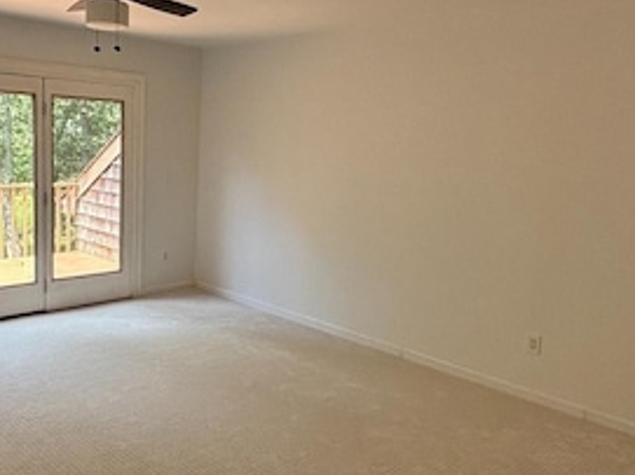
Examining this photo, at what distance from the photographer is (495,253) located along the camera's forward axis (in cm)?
398

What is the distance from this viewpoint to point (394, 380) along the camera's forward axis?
13.1 feet

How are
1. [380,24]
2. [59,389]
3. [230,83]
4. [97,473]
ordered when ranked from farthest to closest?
[230,83]
[380,24]
[59,389]
[97,473]

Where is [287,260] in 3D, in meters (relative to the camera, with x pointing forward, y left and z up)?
(5.11, 0.32, -0.19)

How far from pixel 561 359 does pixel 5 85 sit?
13.6 ft

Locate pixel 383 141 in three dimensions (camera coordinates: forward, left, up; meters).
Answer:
(4.41, -0.40, 0.69)

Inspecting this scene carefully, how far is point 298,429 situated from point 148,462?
32.3 inches

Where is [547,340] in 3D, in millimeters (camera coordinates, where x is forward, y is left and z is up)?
(3822, -1256, -586)

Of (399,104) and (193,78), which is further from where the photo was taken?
(193,78)

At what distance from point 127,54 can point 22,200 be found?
153 centimetres

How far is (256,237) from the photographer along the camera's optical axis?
5.33 m

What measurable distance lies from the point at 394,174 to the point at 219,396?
1969 mm

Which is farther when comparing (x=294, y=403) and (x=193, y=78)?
(x=193, y=78)

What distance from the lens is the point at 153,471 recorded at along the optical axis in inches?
103

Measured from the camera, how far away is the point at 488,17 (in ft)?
12.6

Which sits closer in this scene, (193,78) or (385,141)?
(385,141)

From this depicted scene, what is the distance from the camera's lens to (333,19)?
4182mm

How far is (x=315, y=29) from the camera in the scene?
453 centimetres

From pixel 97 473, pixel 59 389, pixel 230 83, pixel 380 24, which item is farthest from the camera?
pixel 230 83

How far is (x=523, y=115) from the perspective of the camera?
3.78 meters

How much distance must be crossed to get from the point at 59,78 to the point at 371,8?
245cm

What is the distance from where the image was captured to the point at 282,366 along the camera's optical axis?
13.2 feet

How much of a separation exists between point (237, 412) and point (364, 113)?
2338 mm
